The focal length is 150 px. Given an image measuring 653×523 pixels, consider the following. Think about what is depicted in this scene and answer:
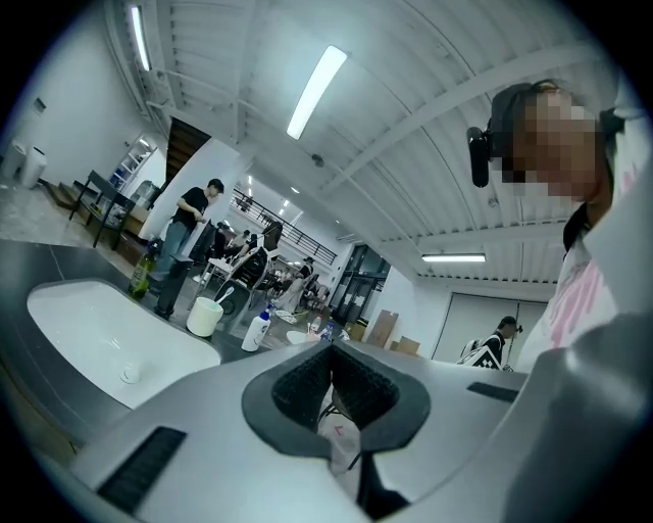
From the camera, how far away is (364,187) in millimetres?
2354

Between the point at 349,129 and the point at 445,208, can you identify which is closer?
the point at 349,129

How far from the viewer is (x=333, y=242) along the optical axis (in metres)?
5.055

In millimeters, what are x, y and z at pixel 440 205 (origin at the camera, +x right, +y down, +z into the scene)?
(1643, -850, 1880)

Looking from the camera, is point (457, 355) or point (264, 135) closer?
point (264, 135)

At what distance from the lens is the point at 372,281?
5.498 m

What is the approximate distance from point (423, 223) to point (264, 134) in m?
3.153

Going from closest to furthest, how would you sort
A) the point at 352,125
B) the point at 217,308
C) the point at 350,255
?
the point at 217,308, the point at 352,125, the point at 350,255

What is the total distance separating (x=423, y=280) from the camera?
4.188m

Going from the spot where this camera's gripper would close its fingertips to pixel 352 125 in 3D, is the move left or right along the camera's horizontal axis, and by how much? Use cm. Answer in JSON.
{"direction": "right", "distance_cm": 28.3}

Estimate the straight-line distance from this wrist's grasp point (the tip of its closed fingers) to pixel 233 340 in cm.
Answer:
50.6

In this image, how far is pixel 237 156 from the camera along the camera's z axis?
7.177 feet

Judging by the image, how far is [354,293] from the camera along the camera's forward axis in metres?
5.613

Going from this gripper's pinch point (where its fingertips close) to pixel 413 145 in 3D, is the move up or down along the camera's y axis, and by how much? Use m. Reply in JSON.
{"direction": "up", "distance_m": 1.385}

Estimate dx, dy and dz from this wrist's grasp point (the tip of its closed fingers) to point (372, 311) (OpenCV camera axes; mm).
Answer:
(1584, 1628, 5100)

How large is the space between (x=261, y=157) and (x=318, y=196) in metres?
1.295

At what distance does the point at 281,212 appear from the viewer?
15.250ft

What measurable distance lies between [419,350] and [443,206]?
349.1cm

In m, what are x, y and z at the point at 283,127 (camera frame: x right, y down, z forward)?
(-0.652, -1.987, 1.748)

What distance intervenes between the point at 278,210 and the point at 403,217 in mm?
3696

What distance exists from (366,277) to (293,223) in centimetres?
315.5

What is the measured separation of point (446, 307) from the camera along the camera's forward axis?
3.369 m

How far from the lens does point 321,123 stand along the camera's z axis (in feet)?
5.152

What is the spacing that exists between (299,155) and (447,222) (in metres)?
2.686

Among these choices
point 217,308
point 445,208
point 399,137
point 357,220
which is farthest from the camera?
point 357,220

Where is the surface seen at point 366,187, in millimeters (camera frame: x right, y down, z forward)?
(636, -1256, 2333)

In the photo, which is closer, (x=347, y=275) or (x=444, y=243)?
(x=444, y=243)
